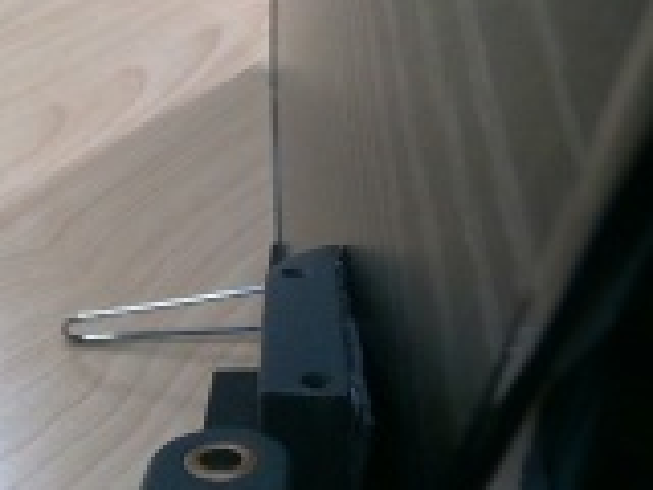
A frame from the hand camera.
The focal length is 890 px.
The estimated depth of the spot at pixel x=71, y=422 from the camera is 27.1 centimeters.
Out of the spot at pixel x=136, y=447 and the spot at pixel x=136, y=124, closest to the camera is the spot at pixel x=136, y=447.
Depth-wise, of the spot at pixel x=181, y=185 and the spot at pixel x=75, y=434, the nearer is the spot at pixel x=75, y=434.
